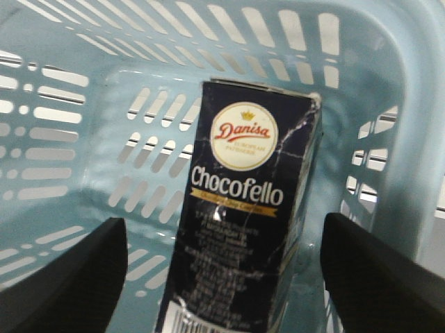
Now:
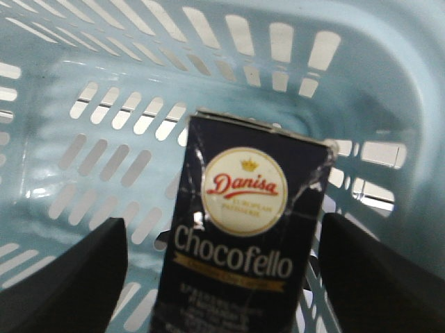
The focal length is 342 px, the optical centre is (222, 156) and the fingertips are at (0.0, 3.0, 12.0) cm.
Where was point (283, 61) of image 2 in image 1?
[301, 49]
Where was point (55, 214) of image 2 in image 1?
[114, 203]
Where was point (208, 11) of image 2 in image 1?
[228, 6]
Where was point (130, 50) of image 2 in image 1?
[174, 55]
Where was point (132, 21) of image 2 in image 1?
[172, 25]
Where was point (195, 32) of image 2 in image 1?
[222, 29]
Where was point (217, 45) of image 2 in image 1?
[242, 40]
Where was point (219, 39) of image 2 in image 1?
[243, 34]
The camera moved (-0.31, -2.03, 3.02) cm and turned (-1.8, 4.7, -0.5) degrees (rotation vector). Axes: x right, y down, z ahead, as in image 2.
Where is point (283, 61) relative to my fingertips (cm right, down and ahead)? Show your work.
Match in image 1: (301, 49)
Lens distortion: small
With the camera's turn undone = (301, 49) rotated by (1.8, -4.7, 0.5) degrees = (274, 39)
Shift in y = 39 - 61 = -22 px
Pixels from centre = 39 - 156 = -117 px
Depth = (focal length * move down - pixels from centre * move ahead) / shift = (342 * (-2.03) - (-117) * 3.02) / (-22) = (-694.26 - (-353.34)) / (-22) = -340.92 / (-22) = 15.5 cm
Right of the camera = (x - centre x) * depth / focal length = (283 - 222) * 15.5 / 342 = 2.8 cm
Down from the camera = (y - centre y) * depth / focal length = (61 - 156) * 15.5 / 342 = -4.3 cm
From the fingertips = (right, down, depth) - fingertips = (2.8, -4.3, 15.5) - (0.0, 3.0, 12.0) = (2.8, -7.3, 3.5) cm
Between the fingers? no
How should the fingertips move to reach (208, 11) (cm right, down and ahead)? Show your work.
Match in image 1: (228, 6)
Lens distortion: small
With the camera's turn undone = (228, 6) rotated by (1.8, -4.7, 0.5) degrees = (201, -7)
Shift in y = -7 - 11 = -18 px
Pixels from centre = -7 - 156 = -163 px
Depth = (focal length * move down - pixels from centre * move ahead) / shift = (342 * (-2.03) - (-163) * 3.02) / (-18) = (-694.26 - (-492.26)) / (-18) = -202 / (-18) = 11.2 cm
Right of the camera = (x - centre x) * depth / focal length = (208 - 222) * 11.2 / 342 = -0.5 cm
Down from the camera = (y - centre y) * depth / focal length = (11 - 156) * 11.2 / 342 = -4.7 cm
From the fingertips = (right, down, depth) - fingertips = (-0.5, -4.7, 11.2) - (0.0, 3.0, 12.0) = (-0.5, -7.7, -0.8) cm
Between the fingers? no
